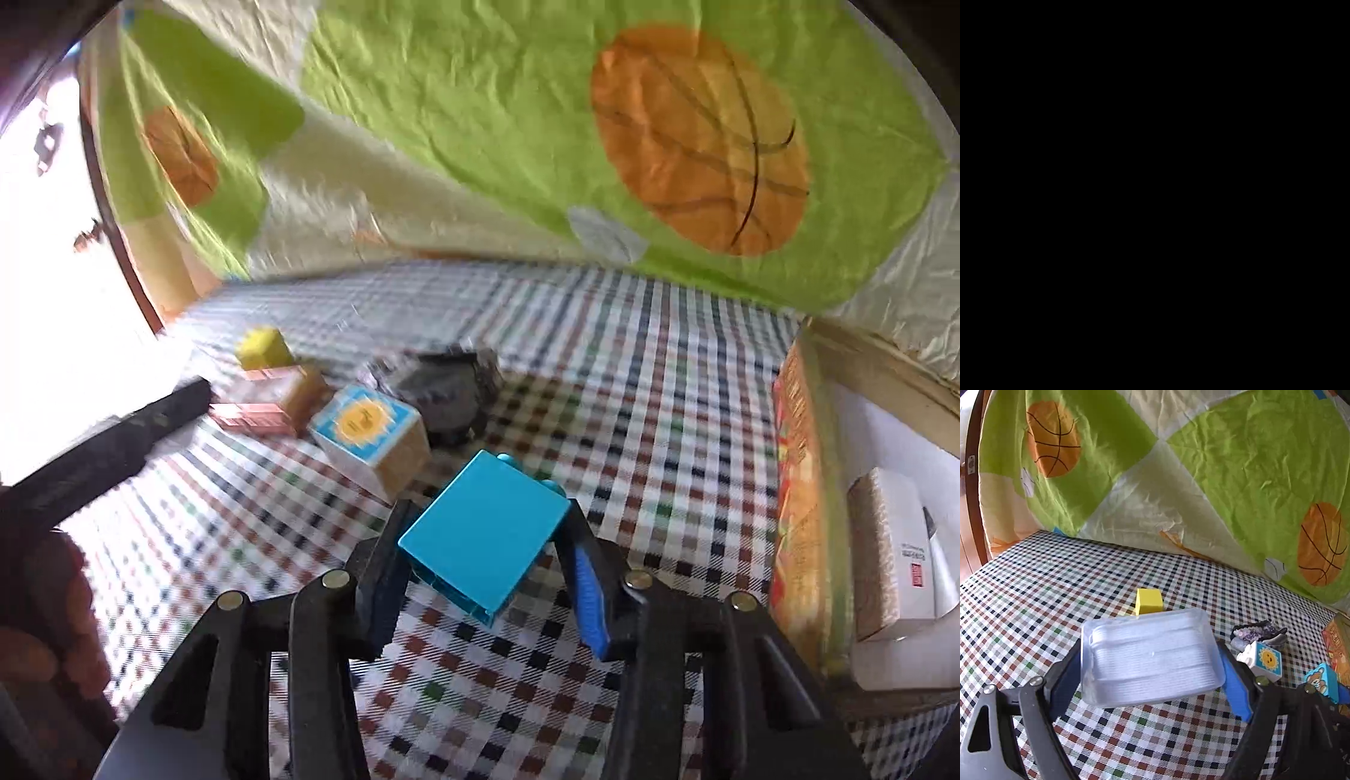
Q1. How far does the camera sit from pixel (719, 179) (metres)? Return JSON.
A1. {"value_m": 0.164}

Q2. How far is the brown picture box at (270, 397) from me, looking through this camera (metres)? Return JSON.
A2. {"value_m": 0.182}

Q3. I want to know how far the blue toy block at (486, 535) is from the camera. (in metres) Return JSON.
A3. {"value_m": 0.090}

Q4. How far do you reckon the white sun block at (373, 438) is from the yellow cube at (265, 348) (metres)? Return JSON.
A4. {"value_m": 0.138}

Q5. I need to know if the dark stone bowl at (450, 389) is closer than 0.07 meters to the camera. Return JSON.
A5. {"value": false}

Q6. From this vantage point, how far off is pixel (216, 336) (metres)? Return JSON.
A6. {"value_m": 0.296}

